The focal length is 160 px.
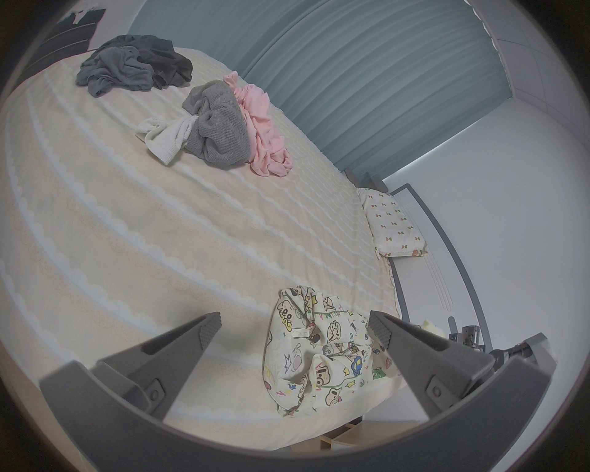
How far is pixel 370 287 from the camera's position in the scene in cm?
57.1

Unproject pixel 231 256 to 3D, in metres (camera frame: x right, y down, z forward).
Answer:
(-0.096, 0.032, 0.235)

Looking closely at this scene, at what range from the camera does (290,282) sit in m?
0.300

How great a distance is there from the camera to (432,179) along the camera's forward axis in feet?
3.583

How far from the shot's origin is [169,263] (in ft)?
0.540

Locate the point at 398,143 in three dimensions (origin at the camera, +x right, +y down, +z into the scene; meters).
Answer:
(1.056, -0.931, 1.287)

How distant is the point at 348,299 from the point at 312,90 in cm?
152.5

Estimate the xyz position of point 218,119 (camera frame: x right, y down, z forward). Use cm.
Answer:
(-13.4, -20.9, 22.8)

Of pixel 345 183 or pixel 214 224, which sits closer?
pixel 214 224

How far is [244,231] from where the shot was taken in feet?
0.898

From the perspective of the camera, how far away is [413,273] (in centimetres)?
89.5

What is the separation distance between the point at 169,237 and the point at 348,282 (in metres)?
0.459

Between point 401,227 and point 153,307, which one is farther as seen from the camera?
point 401,227

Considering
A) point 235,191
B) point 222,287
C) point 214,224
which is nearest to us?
point 222,287

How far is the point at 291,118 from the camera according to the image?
1233 mm

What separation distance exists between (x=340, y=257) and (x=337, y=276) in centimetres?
8.3

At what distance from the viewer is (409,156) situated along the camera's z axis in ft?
4.450

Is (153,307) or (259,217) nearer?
(153,307)

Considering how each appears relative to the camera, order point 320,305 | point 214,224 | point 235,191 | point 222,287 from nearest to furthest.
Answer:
point 222,287 < point 214,224 < point 320,305 < point 235,191

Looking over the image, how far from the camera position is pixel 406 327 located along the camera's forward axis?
60 millimetres

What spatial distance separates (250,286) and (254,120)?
358 mm

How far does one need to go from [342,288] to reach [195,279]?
1.196 ft

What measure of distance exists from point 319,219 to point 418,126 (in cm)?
162.6
